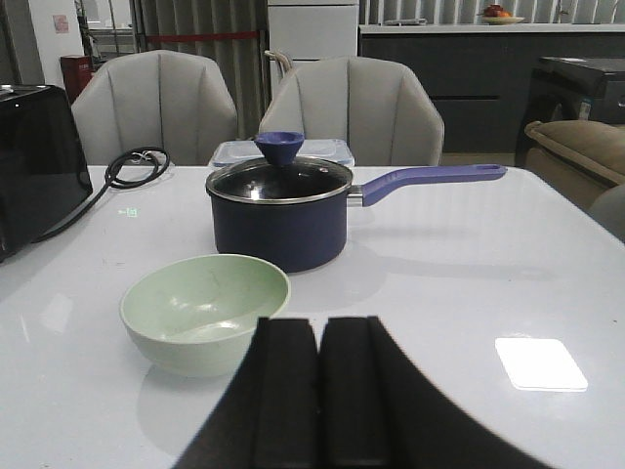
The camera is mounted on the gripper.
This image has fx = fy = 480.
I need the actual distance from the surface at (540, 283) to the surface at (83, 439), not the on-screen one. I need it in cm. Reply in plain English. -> Straight line: 45.2 cm.
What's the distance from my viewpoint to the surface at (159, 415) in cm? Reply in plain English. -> Maybe 35.2 cm.
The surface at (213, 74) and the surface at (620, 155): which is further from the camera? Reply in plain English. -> That's the surface at (213, 74).
